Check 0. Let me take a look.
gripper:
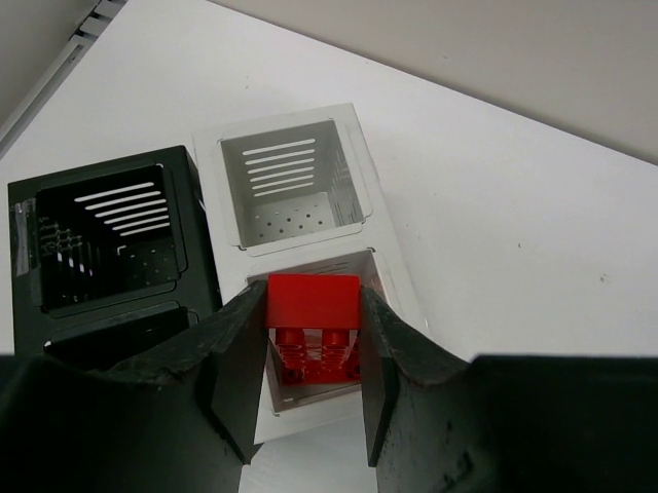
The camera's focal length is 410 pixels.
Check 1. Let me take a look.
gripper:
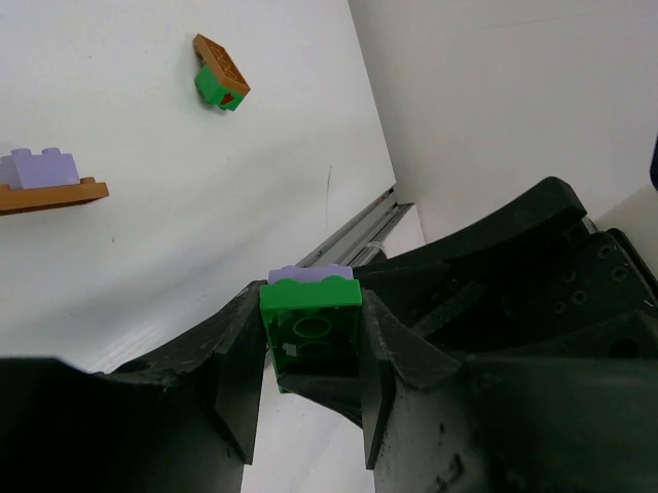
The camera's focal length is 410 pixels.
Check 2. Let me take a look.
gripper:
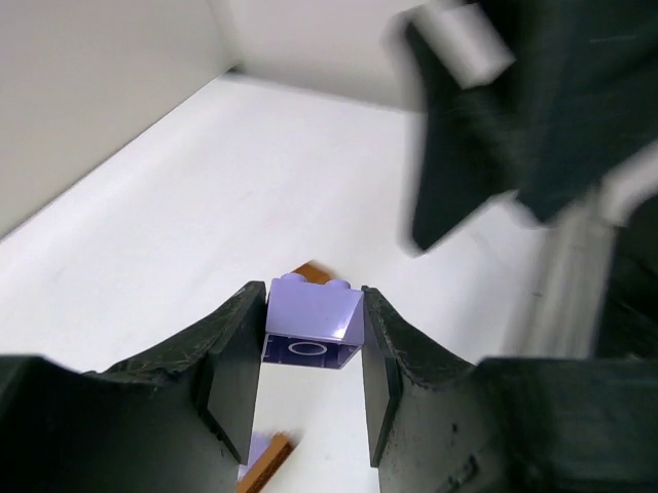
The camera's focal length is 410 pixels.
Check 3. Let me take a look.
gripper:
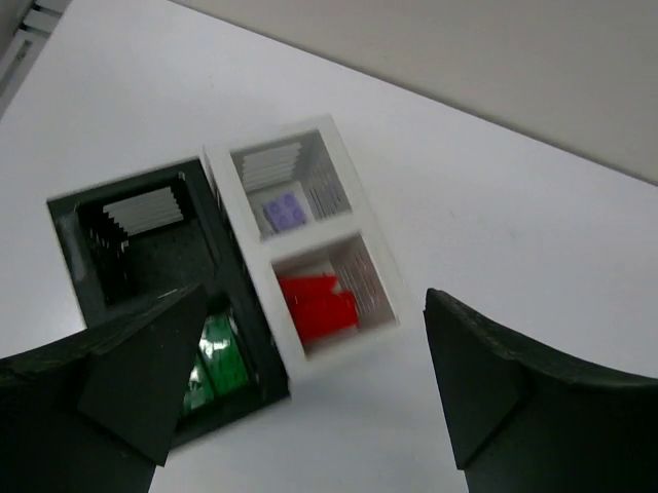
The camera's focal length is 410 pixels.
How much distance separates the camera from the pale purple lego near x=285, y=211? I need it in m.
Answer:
Approximately 0.396 meters
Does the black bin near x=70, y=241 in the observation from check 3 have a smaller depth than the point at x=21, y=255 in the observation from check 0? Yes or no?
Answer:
No
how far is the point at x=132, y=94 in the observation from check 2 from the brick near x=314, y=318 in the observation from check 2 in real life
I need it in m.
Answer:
Approximately 0.726 meters
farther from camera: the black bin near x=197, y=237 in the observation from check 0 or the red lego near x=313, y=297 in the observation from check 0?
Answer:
The black bin
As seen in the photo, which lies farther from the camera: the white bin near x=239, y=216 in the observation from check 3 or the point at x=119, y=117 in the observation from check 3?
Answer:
The point at x=119, y=117 in the observation from check 3
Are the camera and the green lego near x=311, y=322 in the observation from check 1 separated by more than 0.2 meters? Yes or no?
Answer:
No
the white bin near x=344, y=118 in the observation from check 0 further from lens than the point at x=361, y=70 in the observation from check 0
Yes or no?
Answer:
No
